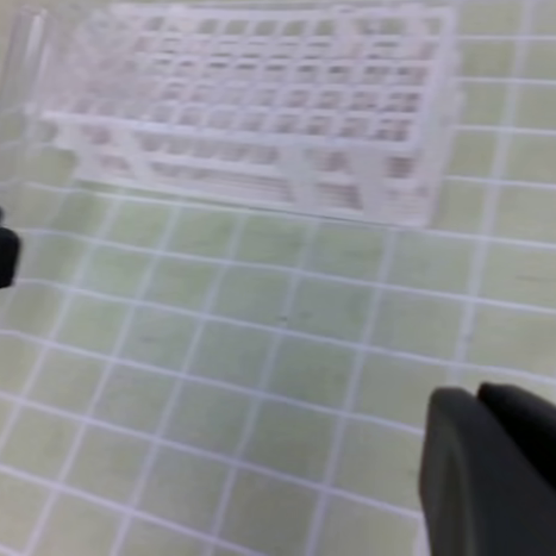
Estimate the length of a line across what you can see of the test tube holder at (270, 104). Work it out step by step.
Real span ≈ 25.3 cm
Opposite edges: (52, 86), (453, 116)
Span in the image = √((453 - 52)² + (116 - 86)²) = 402 px
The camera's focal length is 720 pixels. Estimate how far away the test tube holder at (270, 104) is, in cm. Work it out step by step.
Distance from the camera = focal length · real span / span in the image = 720 · 25.3 / 402 = 45.3 cm
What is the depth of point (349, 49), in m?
0.417
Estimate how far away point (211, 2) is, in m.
0.584
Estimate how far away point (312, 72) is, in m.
0.418
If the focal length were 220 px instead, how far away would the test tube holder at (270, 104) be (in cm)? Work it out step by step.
Distance from the camera = focal length · real span / span in the image = 220 · 25.3 / 402 = 13.8 cm
